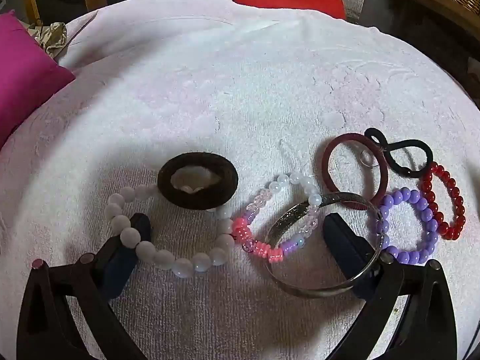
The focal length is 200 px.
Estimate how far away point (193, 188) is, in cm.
11.8
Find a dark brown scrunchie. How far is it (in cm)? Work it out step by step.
Position in the image: (169, 184)
Opposite edges: (156, 181), (238, 181)
Span in pixels = 238 - 156 = 82 px
Real span ~ 4.8 cm
Distance = focal length * real span / span in pixels = 200 * 4.8 / 82 = 11.7 cm
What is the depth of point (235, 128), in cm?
14.8
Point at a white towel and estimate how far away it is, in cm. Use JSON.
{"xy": [235, 95], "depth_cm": 17.0}
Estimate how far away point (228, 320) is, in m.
0.073
